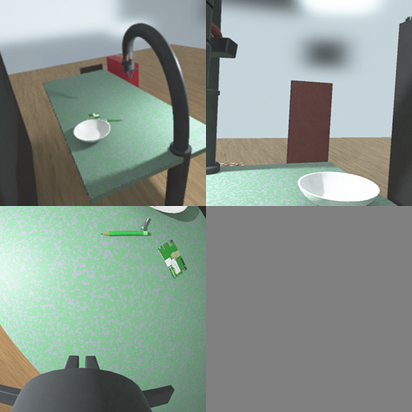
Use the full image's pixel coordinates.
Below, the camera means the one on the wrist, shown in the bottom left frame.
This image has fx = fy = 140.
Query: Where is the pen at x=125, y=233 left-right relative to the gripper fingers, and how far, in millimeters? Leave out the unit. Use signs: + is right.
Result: +92
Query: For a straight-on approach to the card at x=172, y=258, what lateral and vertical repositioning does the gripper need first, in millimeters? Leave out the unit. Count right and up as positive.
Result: +217, +129
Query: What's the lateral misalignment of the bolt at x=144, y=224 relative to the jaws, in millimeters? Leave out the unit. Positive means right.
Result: +141
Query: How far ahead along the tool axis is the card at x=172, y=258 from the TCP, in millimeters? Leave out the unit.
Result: 189
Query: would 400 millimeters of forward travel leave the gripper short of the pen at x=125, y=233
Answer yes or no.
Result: No
